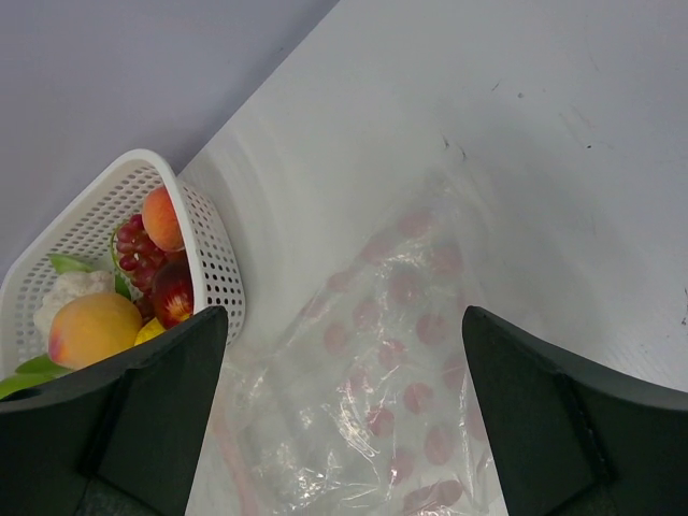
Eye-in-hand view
Between the bag @ (398, 409) and the spot at pixel (235, 162), which is further from where the shot was taken? Return JSON. Answer: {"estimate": "spot at pixel (235, 162)"}
The spot at pixel (463, 311) or the basket @ (215, 269): which one is nearer the camera? Return JSON. Answer: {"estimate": "spot at pixel (463, 311)"}
depth of the spot at pixel (73, 70) relative to the spot at pixel (597, 152), how much more
Use cm. Return JSON. Answer: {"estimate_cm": 7.2}
Find the distance between the spot at pixel (304, 195) and the camera. Use cm. Return JSON. Answer: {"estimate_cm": 42.2}
What's the range from the camera to the spot at pixel (328, 55) (cm)? Return JSON. Answer: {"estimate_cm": 42.9}
please estimate depth for the spot at pixel (382, 148)
Use cm. Return JSON. Answer: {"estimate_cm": 38.6}
